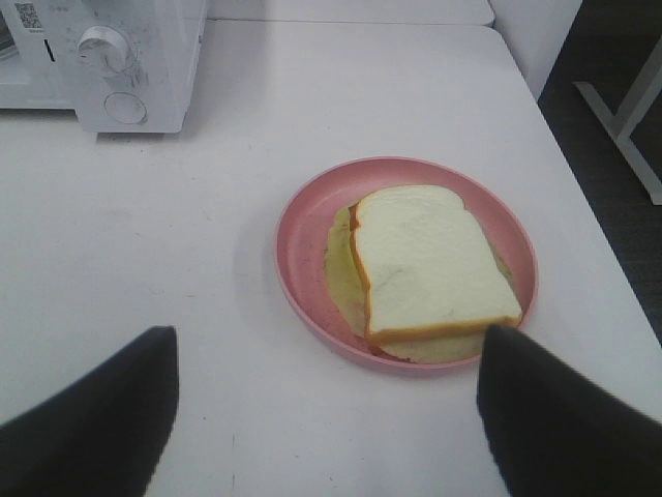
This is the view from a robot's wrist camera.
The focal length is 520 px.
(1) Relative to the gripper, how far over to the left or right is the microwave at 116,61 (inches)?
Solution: Left by 6.6 inches.
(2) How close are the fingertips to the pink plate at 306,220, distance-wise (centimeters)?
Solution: 33.3 centimeters.
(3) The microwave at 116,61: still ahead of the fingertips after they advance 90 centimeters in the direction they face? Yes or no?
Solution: No.
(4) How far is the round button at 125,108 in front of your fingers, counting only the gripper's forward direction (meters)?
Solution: 0.391 meters.
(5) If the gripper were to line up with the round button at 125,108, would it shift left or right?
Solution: Left.
